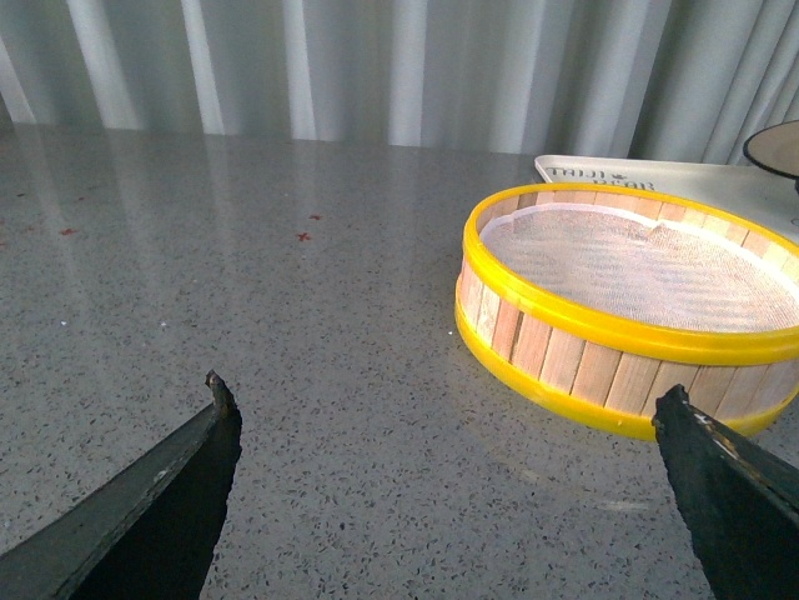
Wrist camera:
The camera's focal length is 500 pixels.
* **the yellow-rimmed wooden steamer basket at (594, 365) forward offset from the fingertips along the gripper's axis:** 12.7 cm.
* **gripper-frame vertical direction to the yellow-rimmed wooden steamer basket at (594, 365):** Down.
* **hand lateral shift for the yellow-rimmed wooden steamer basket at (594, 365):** 9.1 cm right.
